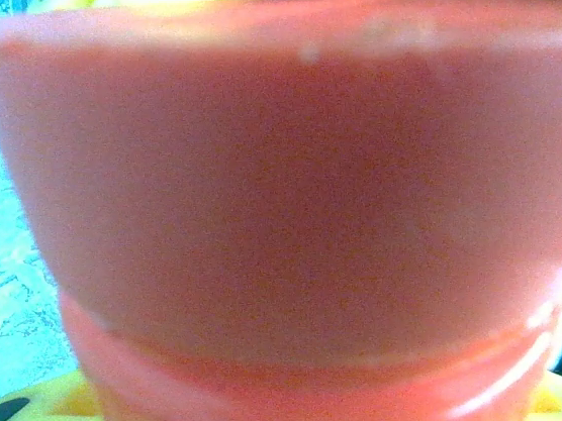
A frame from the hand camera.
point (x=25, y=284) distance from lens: 39 centimetres
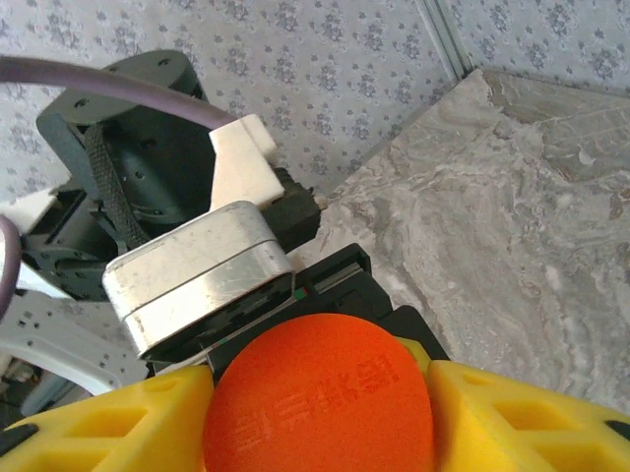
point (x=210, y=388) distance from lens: 9 centimetres
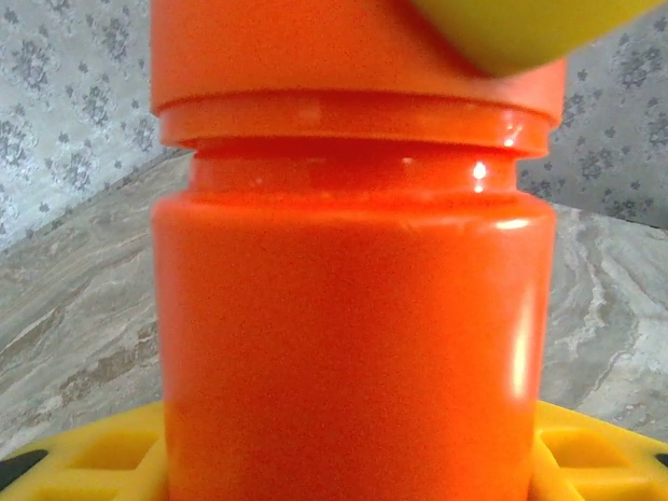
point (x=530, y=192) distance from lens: 64 centimetres
